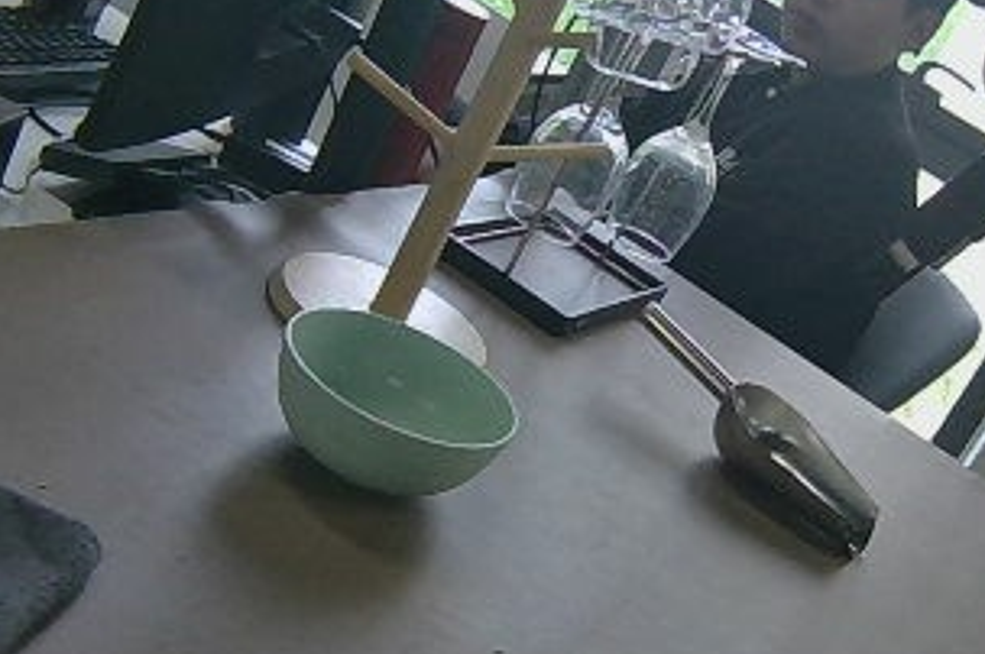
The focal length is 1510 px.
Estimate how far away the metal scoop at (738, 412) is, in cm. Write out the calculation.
Physical size: about 23.9 cm
Edge pixels: (644, 311), (862, 545)
Apparent size = sqrt((862 - 644)^2 + (545 - 311)^2) = 320 px
Depth = focal length * physical size / apparent size = 1510 * 23.9 / 320 = 112.8 cm
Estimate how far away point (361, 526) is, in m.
0.77
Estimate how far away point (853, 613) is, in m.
0.98
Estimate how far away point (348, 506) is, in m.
0.78
